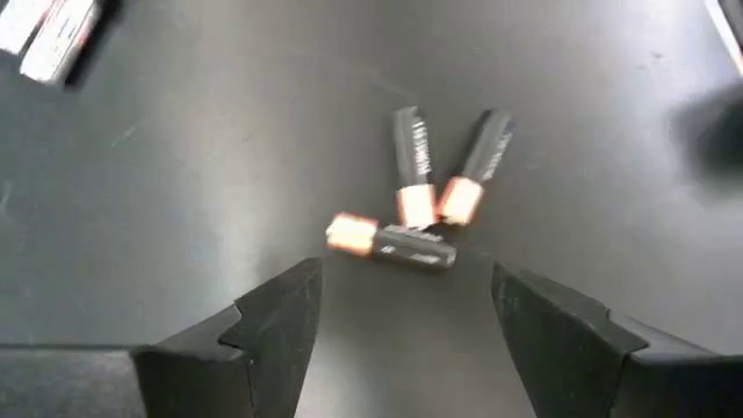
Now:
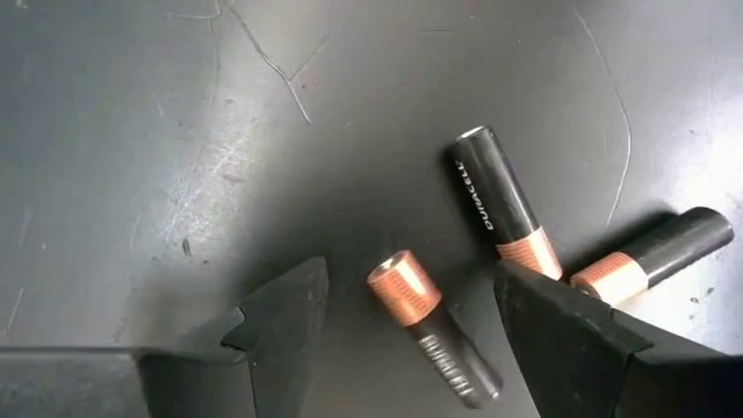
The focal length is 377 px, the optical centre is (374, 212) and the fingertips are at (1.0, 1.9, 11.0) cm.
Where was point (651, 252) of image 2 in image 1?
[471, 160]
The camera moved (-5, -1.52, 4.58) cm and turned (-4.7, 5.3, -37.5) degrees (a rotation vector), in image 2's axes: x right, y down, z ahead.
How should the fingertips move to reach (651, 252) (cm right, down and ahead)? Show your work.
Match in image 1: (471, 160)
Lens distortion: small
Corrected for the turn = (471, 160) rotated by (4.7, -5.3, 37.5) degrees = (458, 190)
Disparity in x = 458 - 651 = -193 px
Pixels from centre = 458 - 374 = 84 px
Depth = (focal length * move right - pixels from centre * move ahead) / disparity = (377 * (-5) - 84 * 4.58) / (-193) = (-1885 - 384.72) / (-193) = -2269.72 / (-193) = 11.8 cm
Right of the camera = (x - centre x) * depth / focal length = (651 - 374) * 11.8 / 377 = 8.7 cm
Down from the camera = (y - centre y) * depth / focal length = (252 - 212) * 11.8 / 377 = 1.3 cm
Offset = (right, down, depth) - fingertips = (8.7, 1.3, 11.8) - (1.0, 1.9, 11.0) = (7.7, -0.6, 0.8) cm
Between the fingers? no
